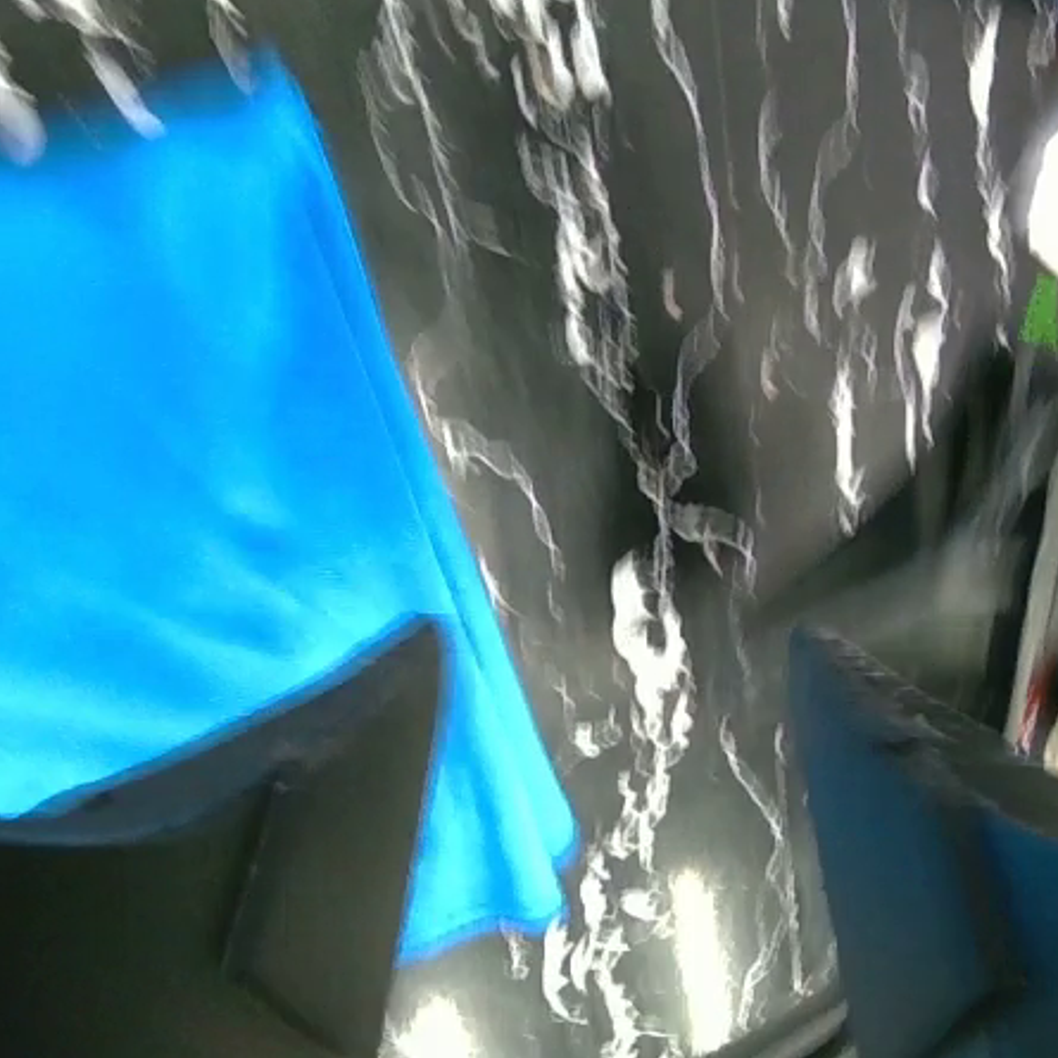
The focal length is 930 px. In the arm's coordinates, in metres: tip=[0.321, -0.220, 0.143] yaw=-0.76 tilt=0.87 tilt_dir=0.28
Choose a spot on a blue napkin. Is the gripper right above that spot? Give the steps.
Blue napkin: at (160, 495)
Going straight down, the gripper lands at: (378, 526)
Offset right in the image: about -0.056 m
Offset up in the image: about 0.011 m
Image right, in the arm's axes = (cos(yaw), sin(yaw)) = (cos(-0.76), sin(-0.76)) = (0.725, -0.689)
Image up, in the arm's axes = (-sin(yaw), cos(yaw)) = (0.689, 0.725)
Move = offset right * image right + offset up * image up = -0.056 * (0.725, -0.689) + 0.011 * (0.689, 0.725) = (-0.033, 0.047) m
New position = tip + move = (0.321, -0.220) + (-0.033, 0.047) = (0.288, -0.173) m
Length of the move = sqrt((-0.033)^2 + 0.047^2) = 0.057 m
Lined up (within 0.02 m)? 0.057 >= 0.02, so no
